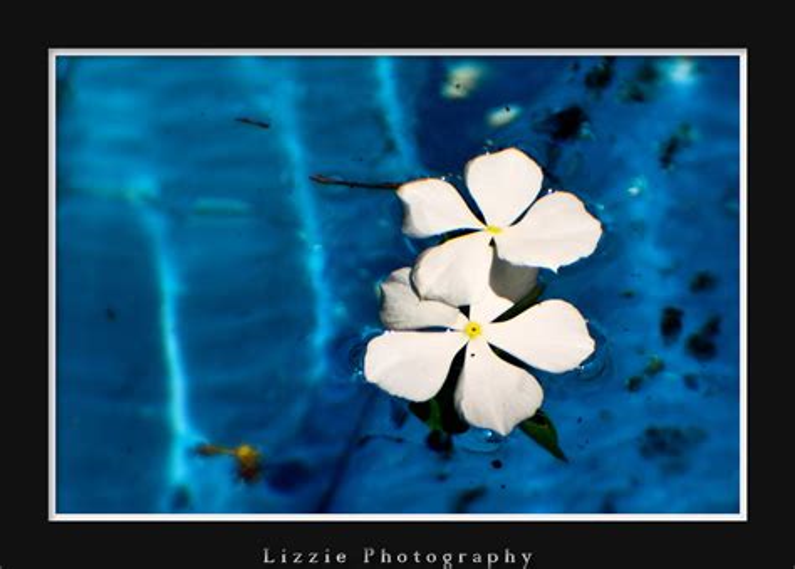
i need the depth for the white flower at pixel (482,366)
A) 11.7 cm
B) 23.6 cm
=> B
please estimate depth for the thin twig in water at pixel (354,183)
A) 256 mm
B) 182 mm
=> A
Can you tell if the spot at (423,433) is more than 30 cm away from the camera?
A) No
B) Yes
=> A
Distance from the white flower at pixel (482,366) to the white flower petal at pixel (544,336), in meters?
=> 0.014 m
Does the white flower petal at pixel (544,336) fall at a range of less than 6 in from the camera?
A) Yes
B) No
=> B
